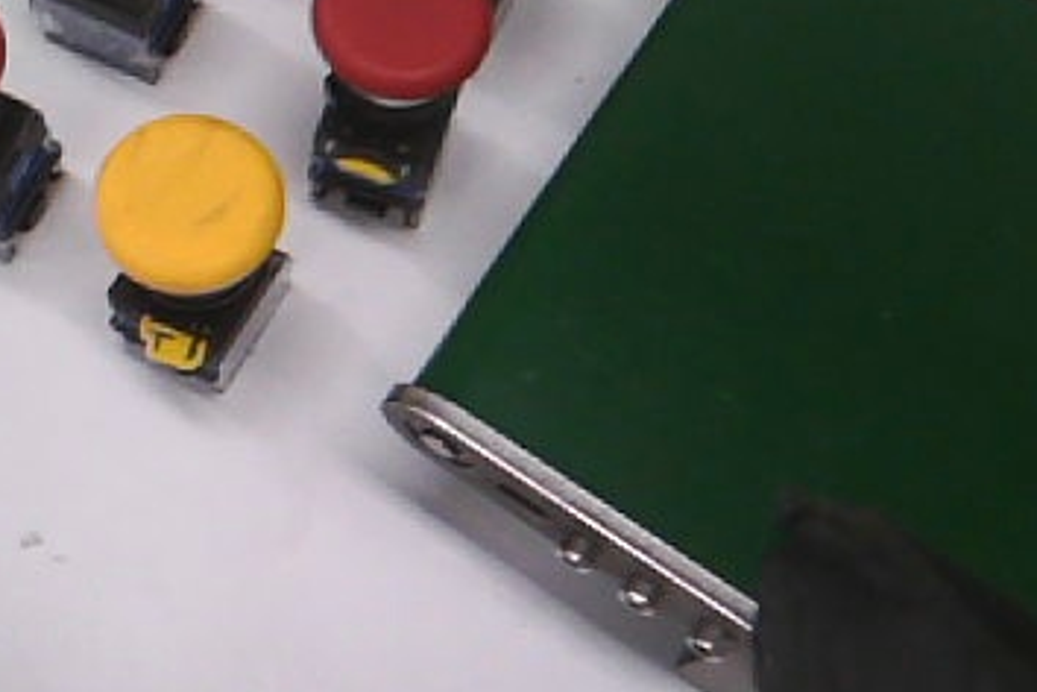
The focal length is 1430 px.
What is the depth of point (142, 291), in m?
0.31
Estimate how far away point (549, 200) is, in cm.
29.4
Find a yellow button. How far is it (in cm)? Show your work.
Pixel: (194, 197)
Edge pixels: (98, 205), (285, 205)
Apparent span = 285 − 98 = 187 px
True span ≈ 3.7 cm
Distance from the camera = focal length × true span ÷ apparent span = 1430 × 3.7 ÷ 187 = 28.3 cm
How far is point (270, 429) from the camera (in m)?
0.34
